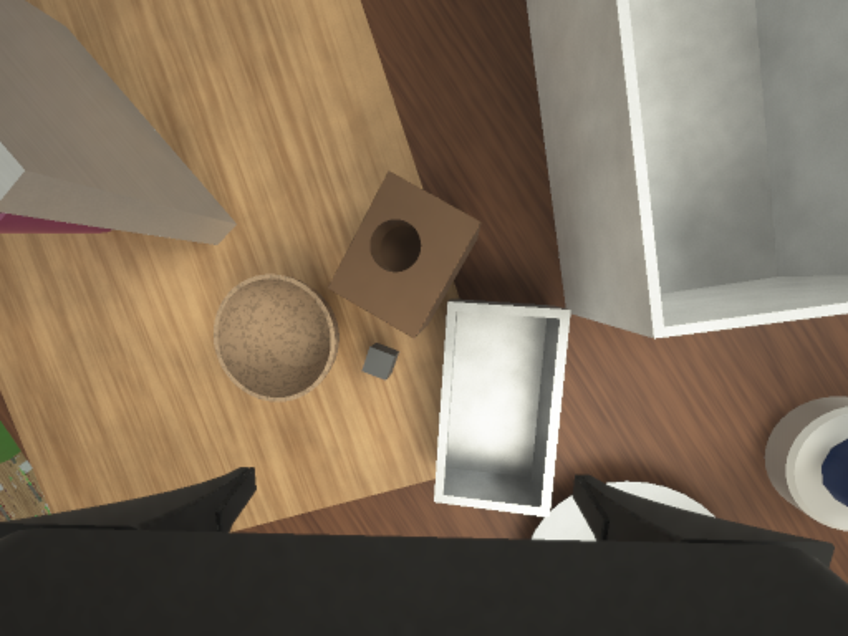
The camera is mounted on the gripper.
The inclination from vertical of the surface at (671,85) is 90 deg.
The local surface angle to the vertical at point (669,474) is 90 deg.
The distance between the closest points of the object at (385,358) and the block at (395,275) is 3.1 cm.
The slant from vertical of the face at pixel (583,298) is 0 deg.
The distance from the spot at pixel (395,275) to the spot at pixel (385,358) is 8.7 cm.
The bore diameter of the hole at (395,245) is 3.0 cm.
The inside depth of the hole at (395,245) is 2.5 cm.
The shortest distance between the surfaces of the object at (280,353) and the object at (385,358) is 2.2 cm.
